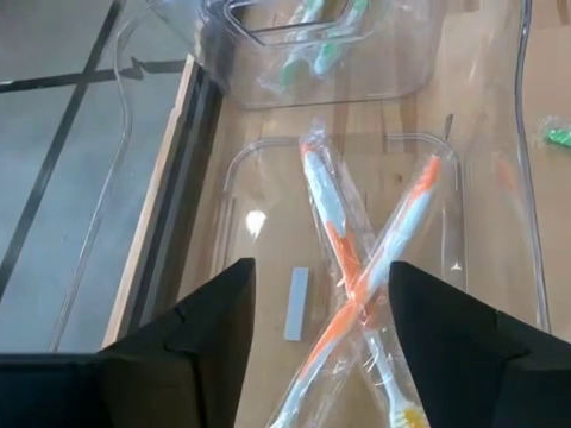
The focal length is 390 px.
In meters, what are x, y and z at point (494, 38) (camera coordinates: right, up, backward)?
(0.133, 0.112, -0.241)

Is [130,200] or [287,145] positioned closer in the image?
[287,145]

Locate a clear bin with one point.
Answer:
(264,203)

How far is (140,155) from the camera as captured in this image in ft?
5.001

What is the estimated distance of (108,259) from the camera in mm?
1356

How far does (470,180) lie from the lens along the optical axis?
8.24 inches

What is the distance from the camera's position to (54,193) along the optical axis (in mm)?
1578

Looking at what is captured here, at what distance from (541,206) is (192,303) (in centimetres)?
18.9

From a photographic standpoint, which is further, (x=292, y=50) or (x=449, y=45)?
(x=292, y=50)

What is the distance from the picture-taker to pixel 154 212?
0.245 m

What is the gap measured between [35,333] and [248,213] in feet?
4.649

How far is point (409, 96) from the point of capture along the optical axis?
24.4 cm

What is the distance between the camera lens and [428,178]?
215mm

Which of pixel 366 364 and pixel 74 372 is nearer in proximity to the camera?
pixel 74 372

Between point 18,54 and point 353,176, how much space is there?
2.588 m

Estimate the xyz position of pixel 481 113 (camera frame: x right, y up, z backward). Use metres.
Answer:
(0.115, 0.059, -0.223)

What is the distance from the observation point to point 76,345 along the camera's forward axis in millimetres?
1247

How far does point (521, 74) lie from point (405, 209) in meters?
0.111
